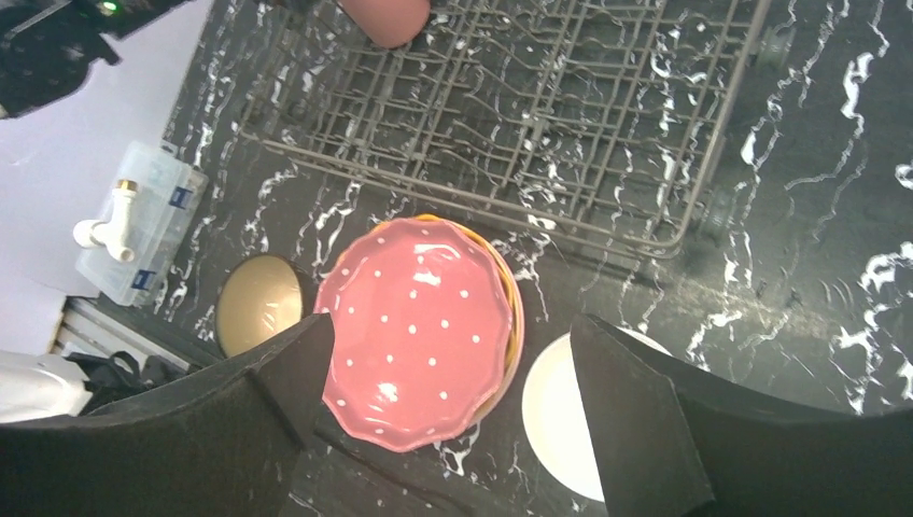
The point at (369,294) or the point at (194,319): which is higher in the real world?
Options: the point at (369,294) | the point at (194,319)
the point at (369,294)
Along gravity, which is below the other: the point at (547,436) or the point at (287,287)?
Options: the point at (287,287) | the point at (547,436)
the point at (287,287)
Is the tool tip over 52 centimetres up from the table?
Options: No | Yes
No
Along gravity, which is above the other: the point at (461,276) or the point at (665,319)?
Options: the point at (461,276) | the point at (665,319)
the point at (461,276)
